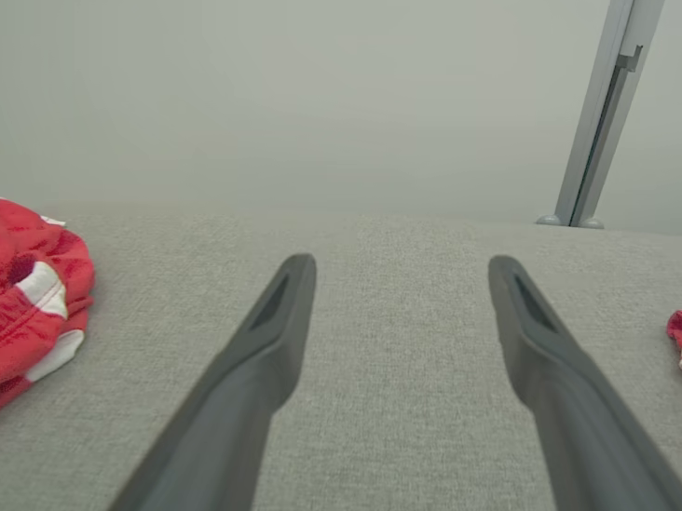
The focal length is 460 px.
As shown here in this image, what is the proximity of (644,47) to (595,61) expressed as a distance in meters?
0.065

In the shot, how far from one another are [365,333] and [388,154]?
1.505 feet

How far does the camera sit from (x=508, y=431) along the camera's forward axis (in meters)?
0.202

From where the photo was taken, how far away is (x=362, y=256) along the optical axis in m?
0.339

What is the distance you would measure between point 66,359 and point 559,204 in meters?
0.651

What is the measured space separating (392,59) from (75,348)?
1.672 feet

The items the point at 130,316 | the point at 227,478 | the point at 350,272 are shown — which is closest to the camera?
the point at 227,478

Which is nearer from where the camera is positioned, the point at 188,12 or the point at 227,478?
the point at 227,478

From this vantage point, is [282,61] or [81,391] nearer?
[81,391]

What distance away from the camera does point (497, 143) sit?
0.636m

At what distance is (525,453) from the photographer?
0.192 meters

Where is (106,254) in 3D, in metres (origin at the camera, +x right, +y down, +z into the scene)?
(-0.165, -0.001, 0.350)

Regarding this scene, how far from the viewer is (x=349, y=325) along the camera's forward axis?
10.62 inches

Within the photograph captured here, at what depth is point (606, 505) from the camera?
53 mm

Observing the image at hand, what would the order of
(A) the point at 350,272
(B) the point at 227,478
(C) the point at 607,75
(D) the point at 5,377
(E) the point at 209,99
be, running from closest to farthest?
1. (B) the point at 227,478
2. (D) the point at 5,377
3. (A) the point at 350,272
4. (C) the point at 607,75
5. (E) the point at 209,99

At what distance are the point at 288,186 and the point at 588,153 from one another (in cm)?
46.1

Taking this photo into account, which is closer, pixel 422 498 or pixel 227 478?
pixel 227 478

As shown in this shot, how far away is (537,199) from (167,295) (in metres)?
0.564

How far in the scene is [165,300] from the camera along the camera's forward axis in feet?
0.969

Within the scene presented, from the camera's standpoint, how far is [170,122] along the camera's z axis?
70.3cm

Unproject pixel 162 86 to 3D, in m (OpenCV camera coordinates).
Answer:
(-0.250, -0.240, 0.675)

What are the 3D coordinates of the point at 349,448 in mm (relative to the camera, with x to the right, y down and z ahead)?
(4, 84, 202)

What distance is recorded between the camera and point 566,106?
1.947 ft
